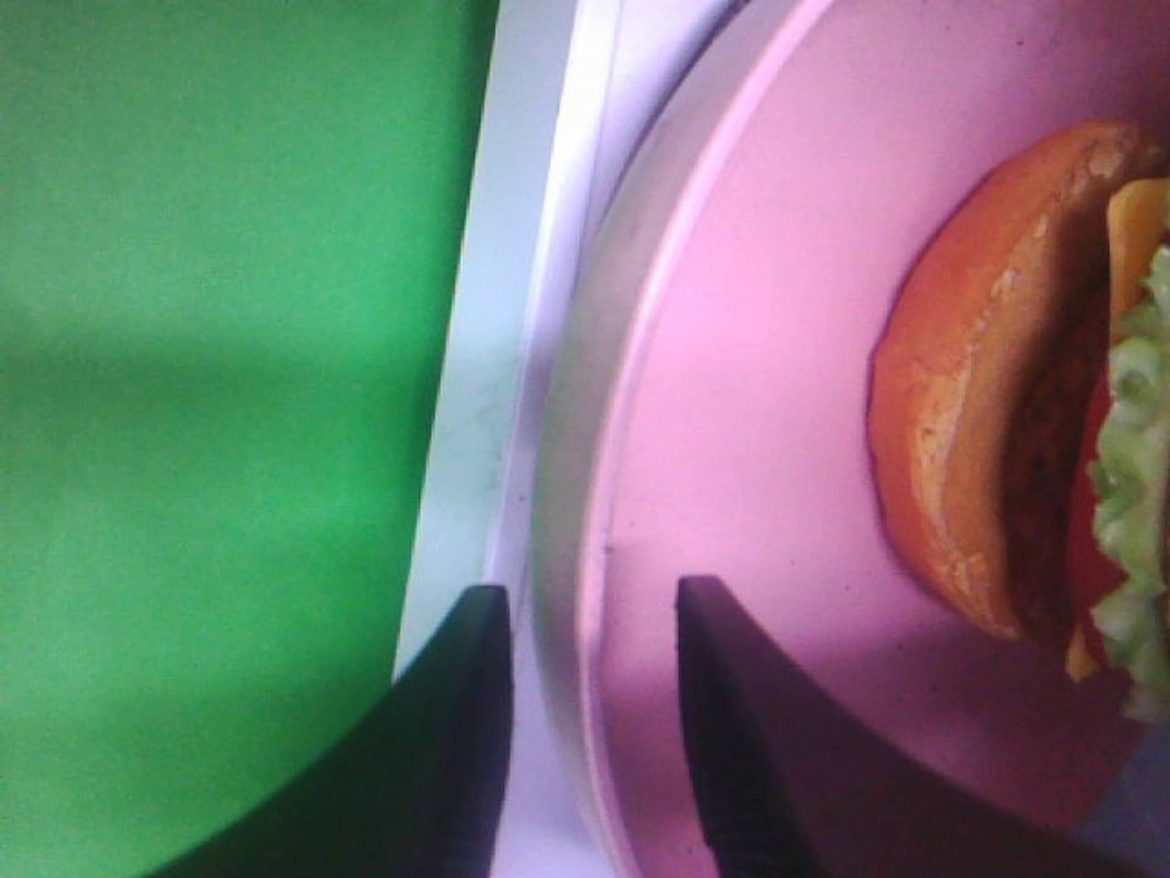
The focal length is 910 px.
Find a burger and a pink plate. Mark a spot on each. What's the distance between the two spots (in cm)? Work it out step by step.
Burger: at (997, 385), depth ≈ 16.6 cm
Pink plate: at (732, 366), depth ≈ 16.3 cm
Offset in the image plane ≈ 4.8 cm
Depth offset = 16.6 - 16.3 = 0.3 cm
Straight-line distance = sqrt(offset in the image plane^2 + depth offset^2) = sqrt(4.8^2 + 0.3^2) = 4.8 cm
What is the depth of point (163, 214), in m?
0.159
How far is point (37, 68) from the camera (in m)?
0.145
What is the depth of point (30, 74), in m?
0.145
